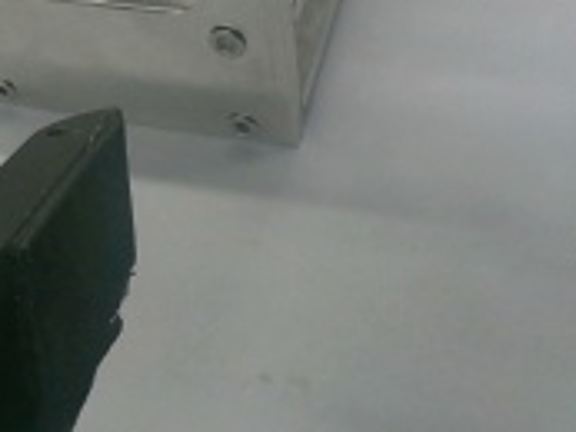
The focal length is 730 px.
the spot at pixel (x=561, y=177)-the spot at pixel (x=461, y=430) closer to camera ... The spot at pixel (x=461, y=430)
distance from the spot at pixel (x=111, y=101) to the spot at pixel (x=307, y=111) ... 53 mm
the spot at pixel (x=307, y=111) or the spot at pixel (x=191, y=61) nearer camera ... The spot at pixel (x=191, y=61)
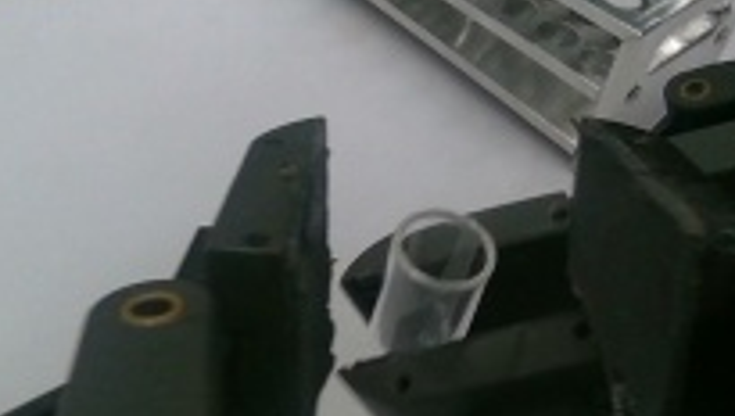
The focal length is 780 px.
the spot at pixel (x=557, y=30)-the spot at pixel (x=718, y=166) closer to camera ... The spot at pixel (x=718, y=166)
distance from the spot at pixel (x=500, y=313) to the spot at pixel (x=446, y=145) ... 193 mm
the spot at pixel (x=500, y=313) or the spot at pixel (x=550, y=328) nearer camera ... The spot at pixel (x=550, y=328)
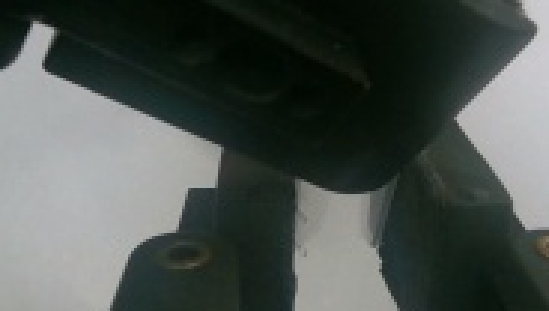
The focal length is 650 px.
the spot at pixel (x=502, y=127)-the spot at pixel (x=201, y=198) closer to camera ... The spot at pixel (x=201, y=198)
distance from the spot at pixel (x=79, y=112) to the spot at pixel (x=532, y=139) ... 184 mm
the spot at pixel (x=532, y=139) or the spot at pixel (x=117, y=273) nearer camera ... The spot at pixel (x=117, y=273)
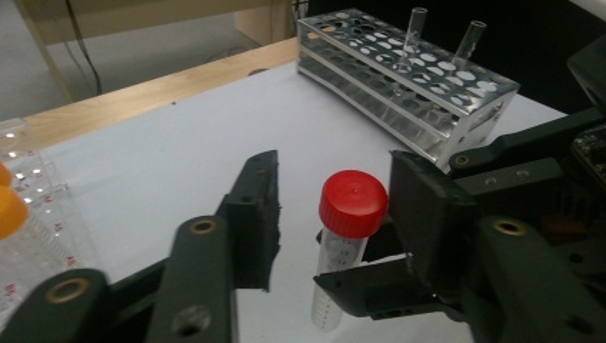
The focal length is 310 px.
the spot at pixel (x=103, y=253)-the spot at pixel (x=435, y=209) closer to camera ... The spot at pixel (x=435, y=209)
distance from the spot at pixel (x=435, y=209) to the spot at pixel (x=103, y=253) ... 244 mm
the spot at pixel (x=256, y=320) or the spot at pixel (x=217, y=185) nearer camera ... The spot at pixel (x=256, y=320)
